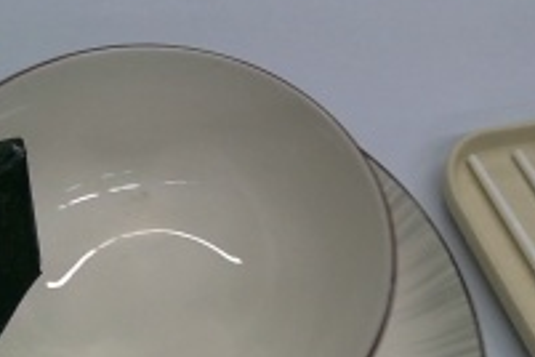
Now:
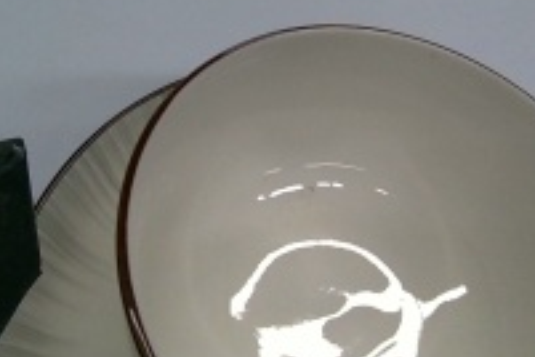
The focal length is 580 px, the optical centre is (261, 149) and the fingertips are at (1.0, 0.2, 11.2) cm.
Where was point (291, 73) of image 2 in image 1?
[95, 91]
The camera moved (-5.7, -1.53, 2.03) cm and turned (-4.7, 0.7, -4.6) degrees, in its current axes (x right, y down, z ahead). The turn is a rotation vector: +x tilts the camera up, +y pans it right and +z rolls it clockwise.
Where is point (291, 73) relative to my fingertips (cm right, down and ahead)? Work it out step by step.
Match in image 1: (95, 91)
Lens distortion: small
With the camera's turn undone = (95, 91) rotated by (4.7, -0.7, 4.6) degrees = (92, 28)
Disparity in x = 92 − 291 = -199 px
Pixels from centre = 92 − 261 = -169 px
Depth = (focal length × move right − pixels from centre × move ahead) / disparity = (580 × (-5.7) − (-169) × 2.03) / (-199) = (-3306 − (-343.07)) / (-199) = -2962.93 / (-199) = 14.9 cm
Right of the camera = (x − centre x) × depth / focal length = (291 − 261) × 14.9 / 580 = 0.8 cm
Down from the camera = (y − centre y) × depth / focal length = (73 − 149) × 14.9 / 580 = -2.0 cm
From the fingertips = (right, down, depth) − fingertips = (0.8, -2.0, 14.9) − (1.0, 0.2, 11.2) = (-0.2, -2.2, 3.7) cm
If I closed now, would that point be between the fingertips? no
